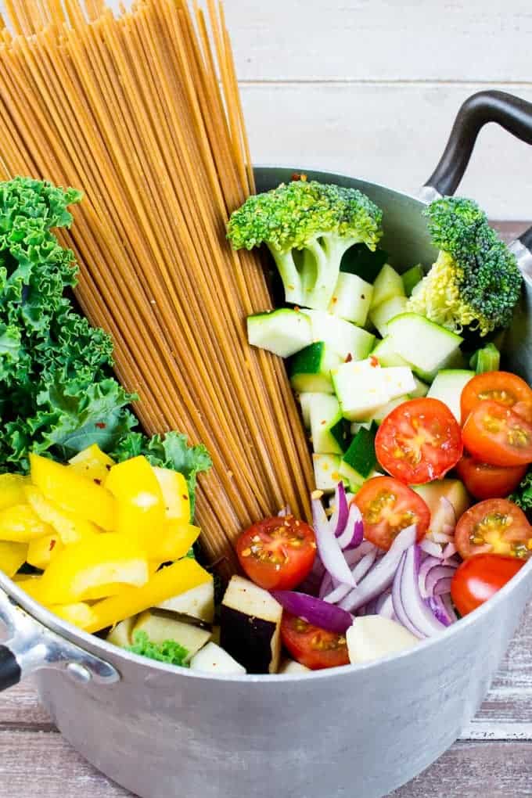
**please estimate depth for the halved cherry tomato @ (418,441)
I need it in m. Leave out the unit.**
0.511

**please estimate depth for the sliced red onion @ (329,546)
I need it in m. Leave out the unit.**
0.504

**please estimate depth for the diced eggplant @ (251,627)
I need it in m. Leave out the unit.**
0.480

**please estimate depth for the green broccoli @ (307,234)
I need it in m. Leave out the unit.**
0.532

**please estimate depth for the green leafy vegetable @ (159,649)
I need it in m. Leave out the unit.**
0.459

